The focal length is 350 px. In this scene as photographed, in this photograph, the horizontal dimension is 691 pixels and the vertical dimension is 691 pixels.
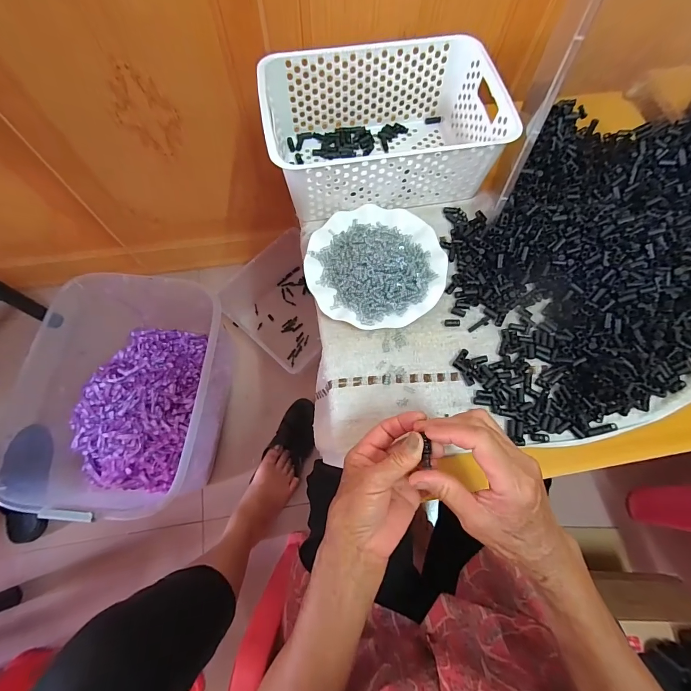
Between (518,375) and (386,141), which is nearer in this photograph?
(518,375)

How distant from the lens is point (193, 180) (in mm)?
746

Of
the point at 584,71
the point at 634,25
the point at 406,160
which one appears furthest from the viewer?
the point at 584,71

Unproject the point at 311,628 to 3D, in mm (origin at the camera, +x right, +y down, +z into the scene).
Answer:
(-29, 236, 293)

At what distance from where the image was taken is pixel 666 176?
1.511 ft

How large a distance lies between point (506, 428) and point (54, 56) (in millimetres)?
822

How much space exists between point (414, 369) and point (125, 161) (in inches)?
27.76

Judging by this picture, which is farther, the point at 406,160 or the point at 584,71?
the point at 584,71

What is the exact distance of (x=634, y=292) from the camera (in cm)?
41.8

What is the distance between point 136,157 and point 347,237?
1.685 ft

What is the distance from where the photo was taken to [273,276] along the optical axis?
100.0cm

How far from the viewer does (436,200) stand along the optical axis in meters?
0.51

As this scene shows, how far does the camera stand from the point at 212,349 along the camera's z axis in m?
0.70

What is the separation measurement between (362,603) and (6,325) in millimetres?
1176

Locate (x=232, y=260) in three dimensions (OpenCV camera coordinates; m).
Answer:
(-0.330, -0.248, 1.025)

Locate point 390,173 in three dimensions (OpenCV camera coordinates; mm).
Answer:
(57, -216, 439)

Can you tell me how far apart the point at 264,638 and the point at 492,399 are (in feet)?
1.21

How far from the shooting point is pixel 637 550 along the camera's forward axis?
819mm

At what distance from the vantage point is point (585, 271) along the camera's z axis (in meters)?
0.44

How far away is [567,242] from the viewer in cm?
44.9

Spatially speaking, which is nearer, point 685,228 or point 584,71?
point 685,228

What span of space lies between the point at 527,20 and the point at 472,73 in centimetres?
18.8

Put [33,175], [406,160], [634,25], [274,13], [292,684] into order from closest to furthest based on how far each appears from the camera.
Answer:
[292,684] < [406,160] < [274,13] < [634,25] < [33,175]
